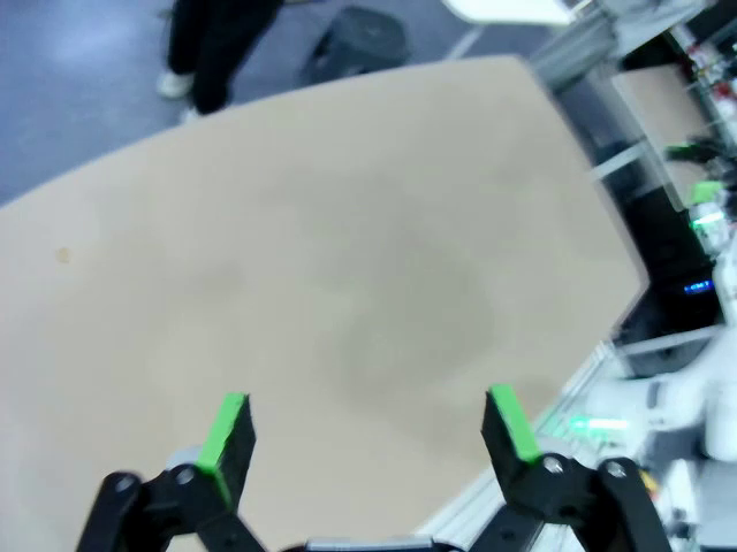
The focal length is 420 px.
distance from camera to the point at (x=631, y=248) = 0.797 meters
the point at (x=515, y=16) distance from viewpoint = 0.887 meters
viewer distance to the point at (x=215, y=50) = 1.027 meters
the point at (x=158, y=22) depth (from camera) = 1.456 meters
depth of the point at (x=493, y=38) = 2.309 meters
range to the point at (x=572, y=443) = 0.769 meters
